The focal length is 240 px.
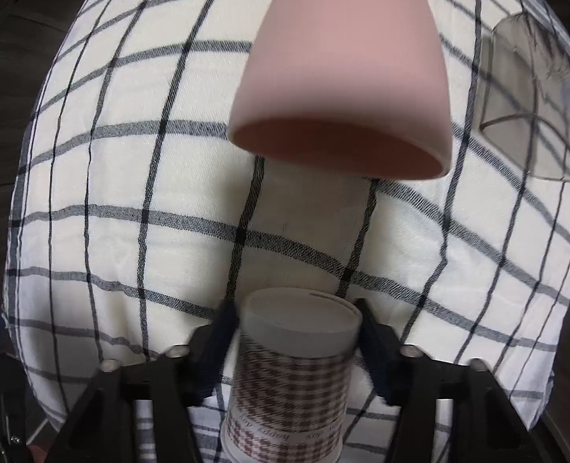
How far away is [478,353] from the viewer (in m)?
0.132

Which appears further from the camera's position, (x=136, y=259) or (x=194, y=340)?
(x=136, y=259)

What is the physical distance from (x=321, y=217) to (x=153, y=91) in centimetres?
13.4

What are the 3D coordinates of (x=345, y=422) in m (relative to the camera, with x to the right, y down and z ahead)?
(0.049, 0.158, 0.152)

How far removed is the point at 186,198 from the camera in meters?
0.134

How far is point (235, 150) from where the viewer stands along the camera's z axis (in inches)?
4.95

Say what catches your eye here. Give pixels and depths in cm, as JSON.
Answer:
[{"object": "houndstooth paper cup", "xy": [289, 389], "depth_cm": 8.2}]

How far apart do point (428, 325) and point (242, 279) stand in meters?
0.125

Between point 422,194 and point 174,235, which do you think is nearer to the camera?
point 422,194

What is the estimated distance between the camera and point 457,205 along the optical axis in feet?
0.385

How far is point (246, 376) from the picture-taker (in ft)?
0.297

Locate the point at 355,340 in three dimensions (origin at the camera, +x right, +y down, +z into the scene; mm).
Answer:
(31, 48, 97)

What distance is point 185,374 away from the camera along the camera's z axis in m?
0.070

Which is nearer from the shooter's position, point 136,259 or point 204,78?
point 204,78

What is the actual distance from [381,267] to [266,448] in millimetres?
110

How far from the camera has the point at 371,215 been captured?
123 millimetres

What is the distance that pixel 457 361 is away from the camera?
5.32 inches

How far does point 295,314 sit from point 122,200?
0.439ft
